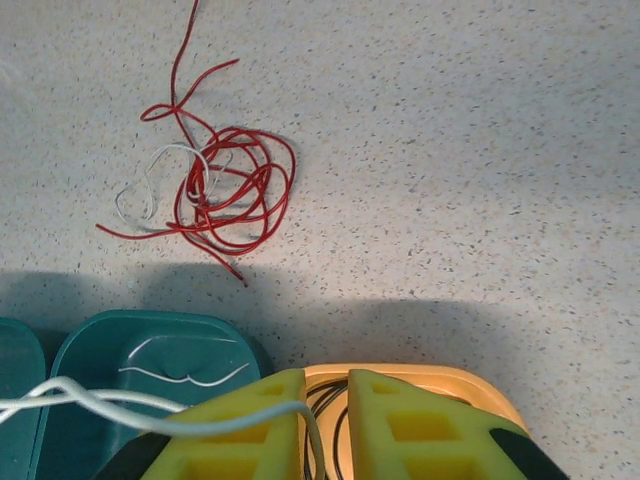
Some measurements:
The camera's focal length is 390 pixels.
The gripper stays where it is. In which sideways direction in the picture should the orange tray at (445, 380) be moved to line up with it?
Left

Going sideways, which direction moves the gripper away from the big teal tray at (176, 345): right or left?
Right

